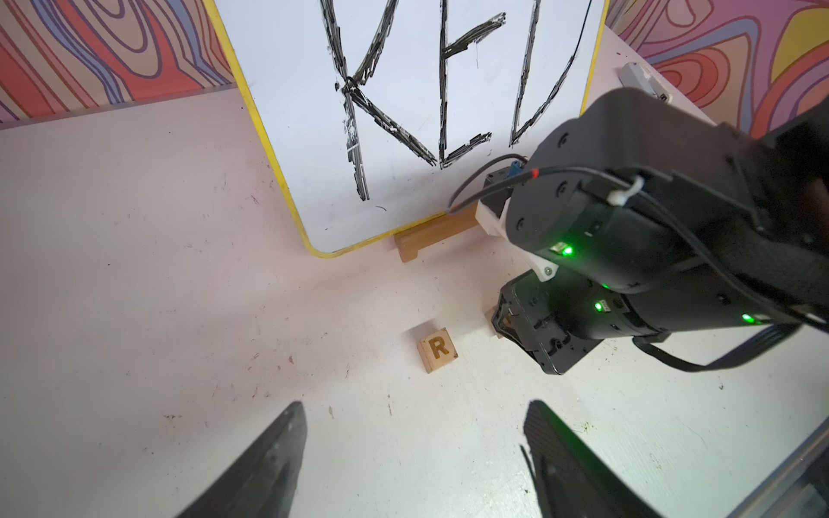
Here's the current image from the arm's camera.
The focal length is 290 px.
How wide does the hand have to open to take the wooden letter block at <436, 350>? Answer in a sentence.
It's about 3.4 cm across.
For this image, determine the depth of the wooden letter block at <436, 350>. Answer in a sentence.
It's about 29.3 cm away.
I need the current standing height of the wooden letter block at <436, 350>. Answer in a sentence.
It's 3.1 cm tall.
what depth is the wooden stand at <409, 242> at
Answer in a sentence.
That's 32.0 cm.
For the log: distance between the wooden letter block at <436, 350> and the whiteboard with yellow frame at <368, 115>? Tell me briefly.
Looks like 21.4 cm.
